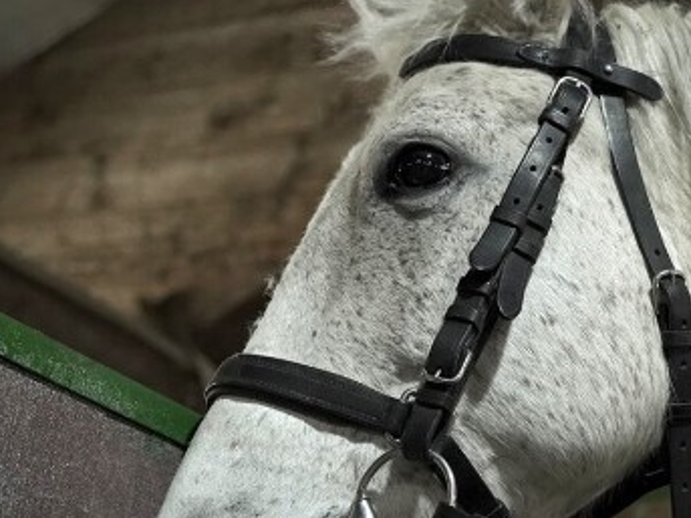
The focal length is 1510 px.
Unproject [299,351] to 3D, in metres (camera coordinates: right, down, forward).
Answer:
(-0.05, 0.10, 1.62)

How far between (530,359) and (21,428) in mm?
515

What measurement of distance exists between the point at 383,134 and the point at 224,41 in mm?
2865

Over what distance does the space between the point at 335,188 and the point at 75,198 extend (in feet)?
10.5

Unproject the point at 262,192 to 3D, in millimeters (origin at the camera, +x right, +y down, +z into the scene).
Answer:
(-243, -198, 4646)

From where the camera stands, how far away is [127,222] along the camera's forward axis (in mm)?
4916

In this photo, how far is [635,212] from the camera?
1669mm

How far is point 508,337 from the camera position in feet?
5.23

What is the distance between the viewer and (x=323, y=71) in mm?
4430

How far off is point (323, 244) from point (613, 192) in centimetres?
33

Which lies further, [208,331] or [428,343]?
[208,331]

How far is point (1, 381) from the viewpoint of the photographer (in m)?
1.51

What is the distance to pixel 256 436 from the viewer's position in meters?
1.53

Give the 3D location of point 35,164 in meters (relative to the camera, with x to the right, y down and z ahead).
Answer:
(-0.95, -0.29, 4.89)

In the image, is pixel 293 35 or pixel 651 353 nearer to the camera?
pixel 651 353

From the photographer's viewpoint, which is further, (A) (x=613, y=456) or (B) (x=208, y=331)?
(B) (x=208, y=331)

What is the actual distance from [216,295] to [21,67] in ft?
3.04

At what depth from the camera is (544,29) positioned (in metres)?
1.83

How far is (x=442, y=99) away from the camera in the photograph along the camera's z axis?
176 centimetres

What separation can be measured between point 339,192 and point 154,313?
127 inches

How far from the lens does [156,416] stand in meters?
1.70
